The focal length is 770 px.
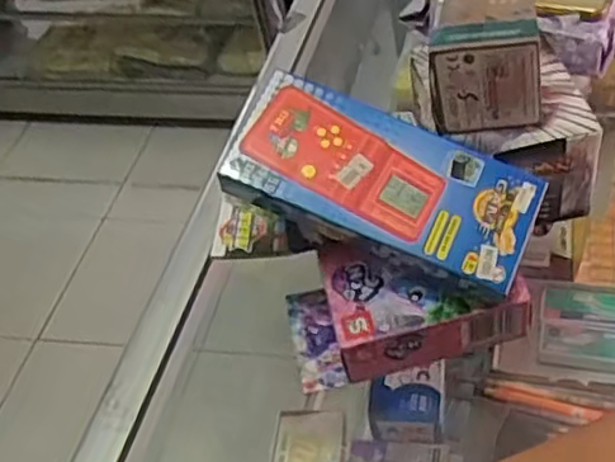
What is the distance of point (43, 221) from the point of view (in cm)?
217.7

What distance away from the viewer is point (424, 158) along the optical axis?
44.5cm

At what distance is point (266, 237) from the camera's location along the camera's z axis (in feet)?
1.655

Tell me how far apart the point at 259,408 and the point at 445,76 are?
399mm

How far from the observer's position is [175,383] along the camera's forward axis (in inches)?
28.00

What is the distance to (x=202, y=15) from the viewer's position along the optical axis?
2093 mm

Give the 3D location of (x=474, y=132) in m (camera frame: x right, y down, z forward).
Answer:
(0.108, -0.063, 0.482)

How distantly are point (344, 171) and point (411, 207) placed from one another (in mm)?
43

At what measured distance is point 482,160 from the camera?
0.441 m

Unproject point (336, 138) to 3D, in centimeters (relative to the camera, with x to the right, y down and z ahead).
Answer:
(1.9, -5.2, 44.8)

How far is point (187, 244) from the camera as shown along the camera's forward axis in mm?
547

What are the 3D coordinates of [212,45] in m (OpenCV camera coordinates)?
(-0.237, -0.492, 2.155)

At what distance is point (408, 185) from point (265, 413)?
1.198ft

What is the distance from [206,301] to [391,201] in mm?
346

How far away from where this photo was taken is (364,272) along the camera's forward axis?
1.538ft

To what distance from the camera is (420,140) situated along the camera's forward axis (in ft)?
1.461
